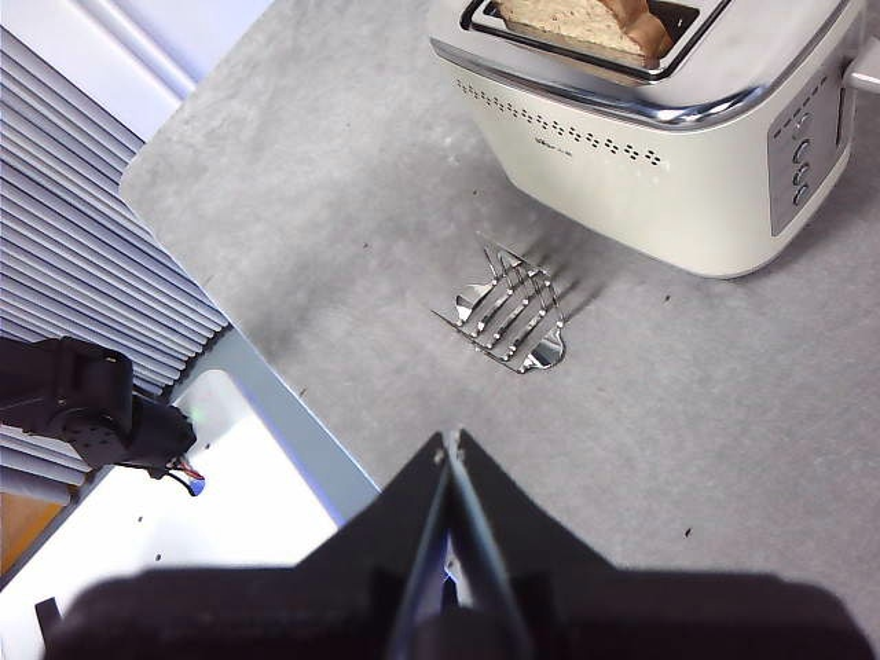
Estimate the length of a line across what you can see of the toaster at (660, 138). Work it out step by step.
Physical size ≈ 23.9 cm
Edge pixels: (486, 138), (851, 138)
Apparent size = 851 − 486 = 365 px
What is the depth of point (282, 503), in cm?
52.8
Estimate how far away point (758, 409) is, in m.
0.397
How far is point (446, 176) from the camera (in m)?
0.604
